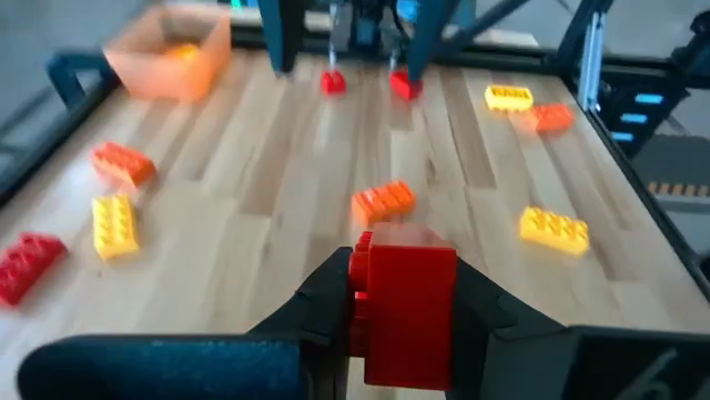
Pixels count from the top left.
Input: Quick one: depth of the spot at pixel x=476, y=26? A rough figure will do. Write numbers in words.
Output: sixty centimetres
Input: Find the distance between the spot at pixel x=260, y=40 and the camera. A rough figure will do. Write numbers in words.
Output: sixty-three centimetres
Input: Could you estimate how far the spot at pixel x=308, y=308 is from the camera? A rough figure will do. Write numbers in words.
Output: seven centimetres
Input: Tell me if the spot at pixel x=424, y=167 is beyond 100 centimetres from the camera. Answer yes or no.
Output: no
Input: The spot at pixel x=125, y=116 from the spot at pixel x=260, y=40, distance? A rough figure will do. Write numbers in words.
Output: twenty-seven centimetres
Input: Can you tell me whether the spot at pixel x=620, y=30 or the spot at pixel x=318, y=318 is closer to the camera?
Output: the spot at pixel x=318, y=318
